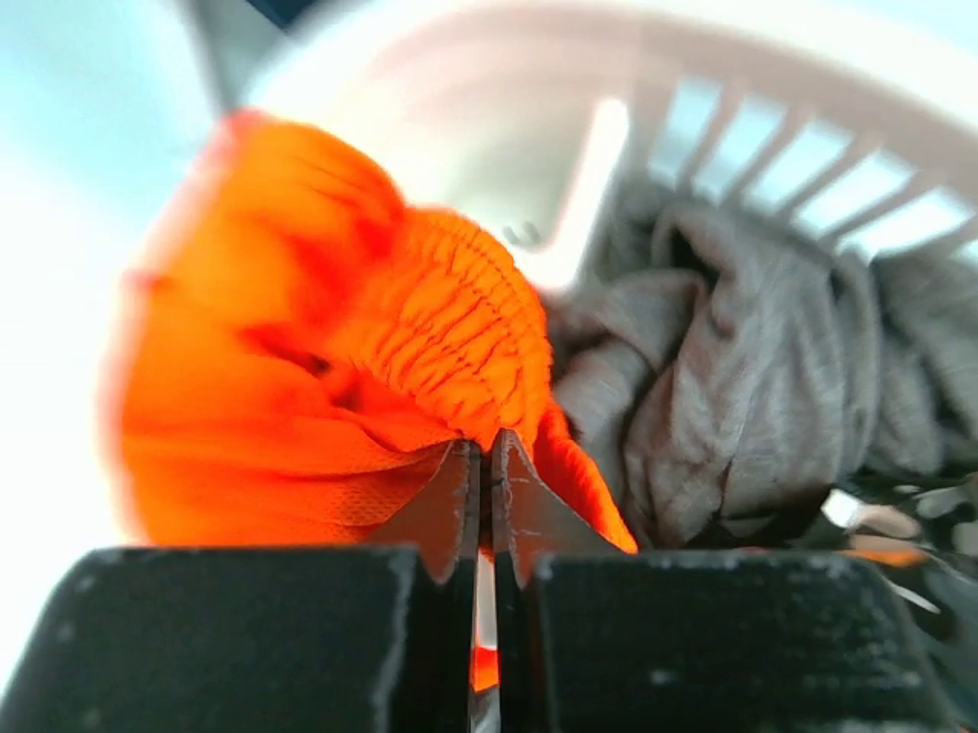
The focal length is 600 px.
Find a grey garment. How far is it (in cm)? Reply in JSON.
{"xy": [741, 365], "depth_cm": 20.8}
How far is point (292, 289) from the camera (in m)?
0.178
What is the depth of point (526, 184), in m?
0.260
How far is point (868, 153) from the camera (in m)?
0.189
